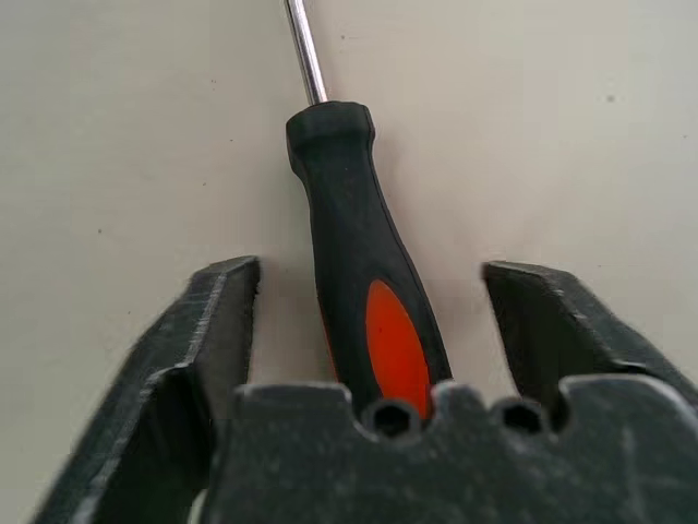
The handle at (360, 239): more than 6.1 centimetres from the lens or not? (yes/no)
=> Yes.
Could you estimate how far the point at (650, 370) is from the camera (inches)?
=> ~2.3 inches.
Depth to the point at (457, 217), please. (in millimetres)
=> ~111 millimetres.
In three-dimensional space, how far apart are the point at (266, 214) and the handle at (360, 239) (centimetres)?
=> ~3.0 centimetres.
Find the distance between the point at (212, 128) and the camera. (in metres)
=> ~0.111 metres.
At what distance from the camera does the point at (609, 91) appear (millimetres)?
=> ~118 millimetres.
